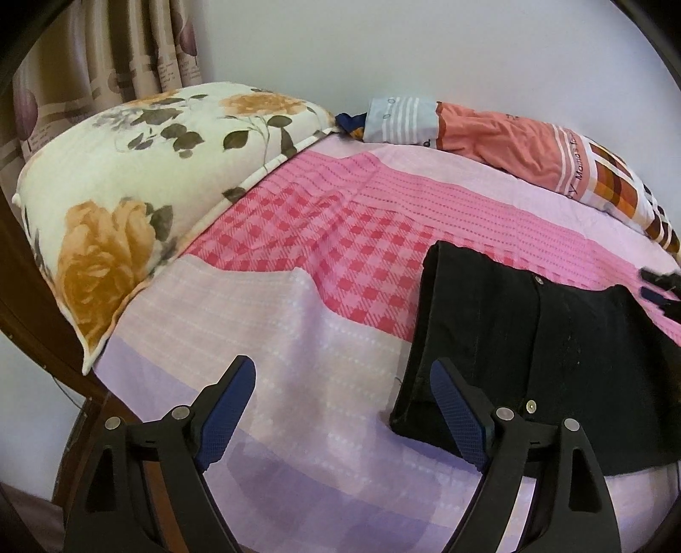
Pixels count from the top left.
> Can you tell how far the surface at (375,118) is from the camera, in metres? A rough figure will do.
0.46 metres
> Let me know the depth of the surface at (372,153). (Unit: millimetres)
403 millimetres
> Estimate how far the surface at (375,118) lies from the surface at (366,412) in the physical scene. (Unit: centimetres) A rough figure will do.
53 centimetres
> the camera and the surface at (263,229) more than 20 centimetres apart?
yes
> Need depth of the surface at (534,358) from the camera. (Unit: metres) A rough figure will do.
0.15 metres
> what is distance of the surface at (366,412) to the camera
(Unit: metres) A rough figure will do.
0.17 metres
